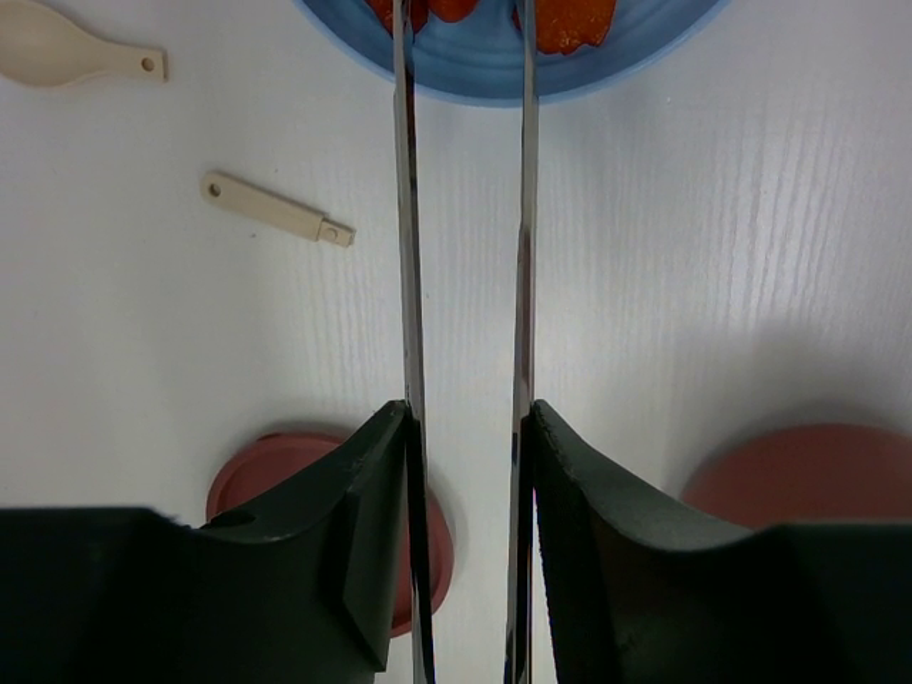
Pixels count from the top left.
Gripper aimed at the food seen at x=567, y=24, within 4 cm?

no

How far should I advance the hand so its fingertips are level with the beige spoon seen at x=46, y=50?

16.0 cm

What is the distance that the fingertips are from the blue plate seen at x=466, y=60?

14.1 cm

